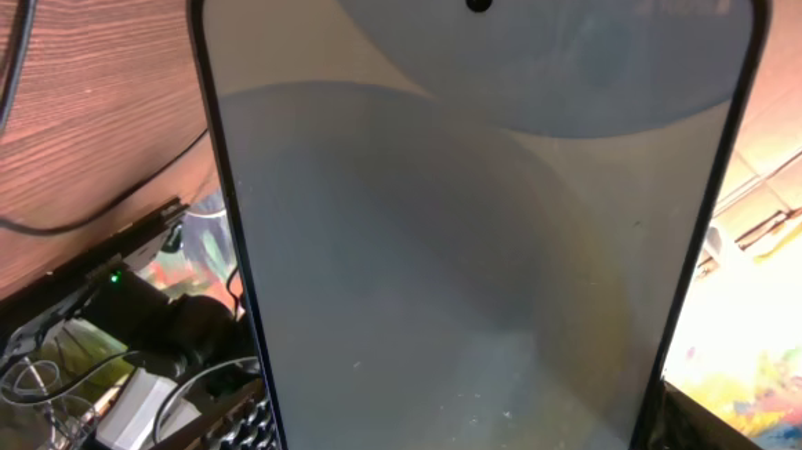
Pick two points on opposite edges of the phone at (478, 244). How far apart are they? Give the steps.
Real span ≈ 7.3 cm
Opposite edges: (235, 244), (700, 244)
Span in pixels = 700 - 235 = 465 px
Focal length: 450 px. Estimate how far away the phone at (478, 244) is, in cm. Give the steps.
Distance from the camera = focal length · real span / span in pixels = 450 · 7.3 / 465 = 7.1 cm
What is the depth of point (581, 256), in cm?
7.0
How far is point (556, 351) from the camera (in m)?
0.078
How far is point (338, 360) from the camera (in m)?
0.080
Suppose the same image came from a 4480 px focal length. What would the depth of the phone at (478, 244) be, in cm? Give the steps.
Distance from the camera = focal length · real span / span in pixels = 4480 · 7.3 / 465 = 70.3 cm
